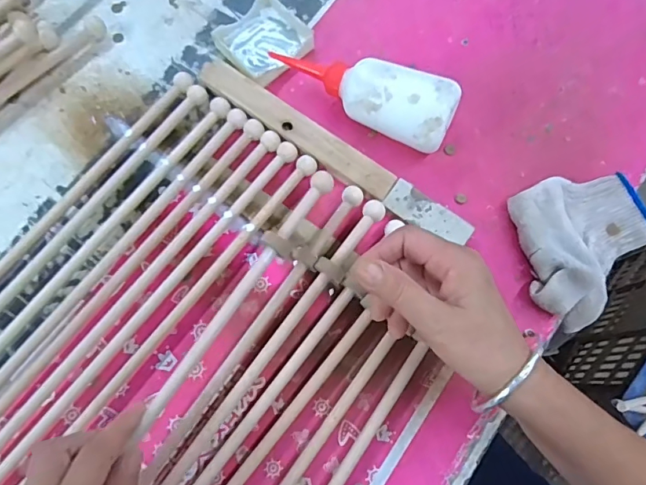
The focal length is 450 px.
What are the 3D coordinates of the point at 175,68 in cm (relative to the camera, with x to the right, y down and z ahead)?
(-14.6, -17.2, 47.0)

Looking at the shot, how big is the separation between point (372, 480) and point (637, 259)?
2.864 ft

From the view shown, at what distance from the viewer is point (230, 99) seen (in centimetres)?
43.7

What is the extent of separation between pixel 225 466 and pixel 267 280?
0.157m

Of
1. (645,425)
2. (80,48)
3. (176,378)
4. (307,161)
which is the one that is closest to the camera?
(176,378)

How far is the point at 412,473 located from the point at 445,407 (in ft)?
0.195

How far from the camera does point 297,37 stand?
0.472m

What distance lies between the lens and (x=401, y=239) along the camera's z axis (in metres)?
0.309

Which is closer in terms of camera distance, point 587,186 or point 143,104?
point 587,186

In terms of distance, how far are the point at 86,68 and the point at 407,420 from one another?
452 mm

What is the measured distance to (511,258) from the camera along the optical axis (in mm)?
404

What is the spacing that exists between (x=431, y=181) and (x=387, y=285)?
7.00 inches

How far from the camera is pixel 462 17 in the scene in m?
0.478

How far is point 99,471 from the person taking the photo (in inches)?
11.05

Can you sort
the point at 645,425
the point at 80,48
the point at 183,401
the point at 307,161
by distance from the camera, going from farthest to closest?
the point at 645,425 > the point at 80,48 > the point at 307,161 > the point at 183,401

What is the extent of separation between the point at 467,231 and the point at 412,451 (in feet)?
0.629

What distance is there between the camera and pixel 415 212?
40.5cm

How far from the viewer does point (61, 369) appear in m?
0.384

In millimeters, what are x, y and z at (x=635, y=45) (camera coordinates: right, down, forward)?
(320, -201, 466)

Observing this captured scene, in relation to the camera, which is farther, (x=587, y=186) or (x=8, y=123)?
(x=8, y=123)

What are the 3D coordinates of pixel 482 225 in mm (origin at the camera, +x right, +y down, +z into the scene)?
(148, -16, 415)

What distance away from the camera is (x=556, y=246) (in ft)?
1.243

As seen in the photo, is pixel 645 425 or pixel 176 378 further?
pixel 645 425
